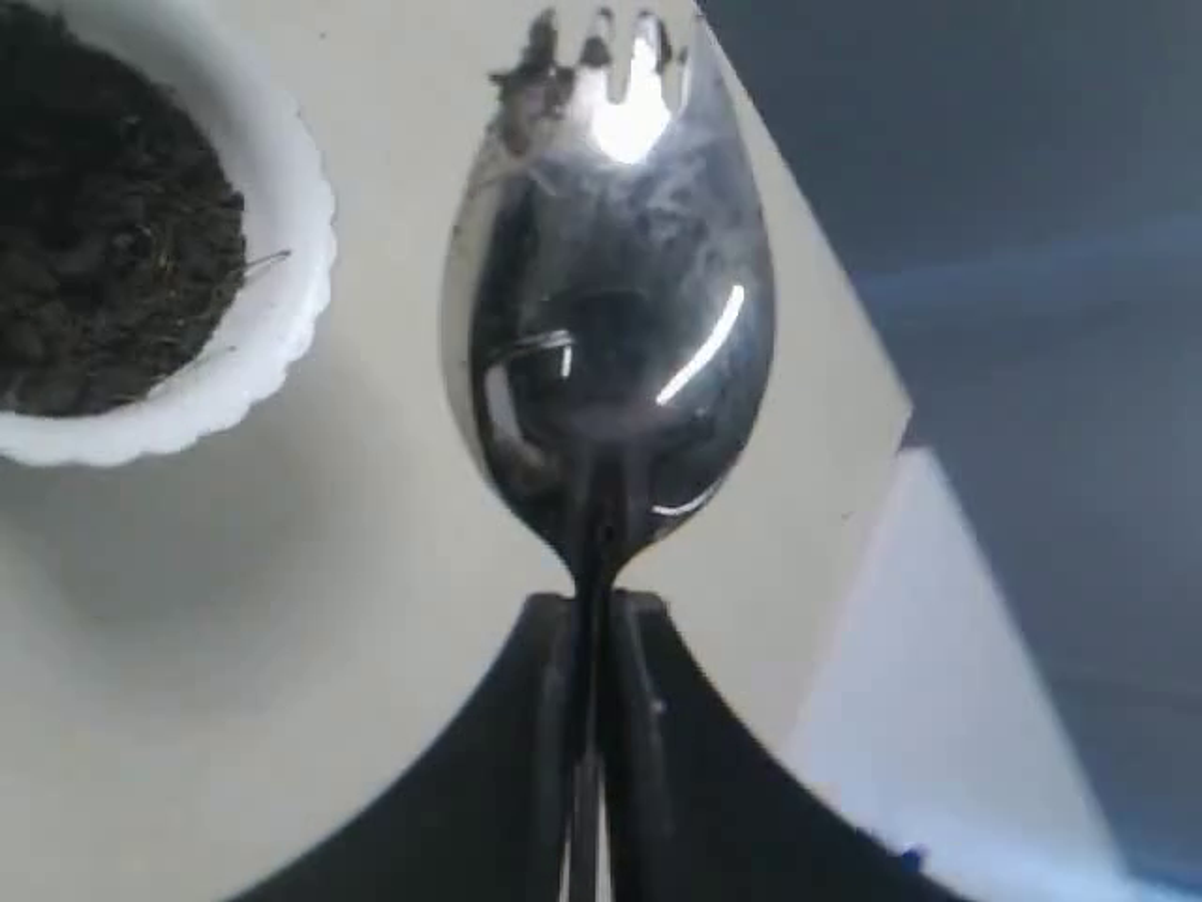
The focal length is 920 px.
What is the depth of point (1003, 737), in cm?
71.3
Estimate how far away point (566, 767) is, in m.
0.081
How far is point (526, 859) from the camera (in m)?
0.063
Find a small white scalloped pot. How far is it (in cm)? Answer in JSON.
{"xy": [173, 38], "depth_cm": 23.9}
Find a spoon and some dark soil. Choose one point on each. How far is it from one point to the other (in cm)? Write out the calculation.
Spoon: at (611, 292), depth ≈ 11.0 cm
Dark soil: at (123, 245), depth ≈ 25.0 cm
Offset in the image plane ≈ 13.2 cm
Depth offset = 25.0 − 11.0 = 14.0 cm
Distance = √(offset in the image plane² + depth offset²) = √(13.2² + 14.0²) = 19.2 cm
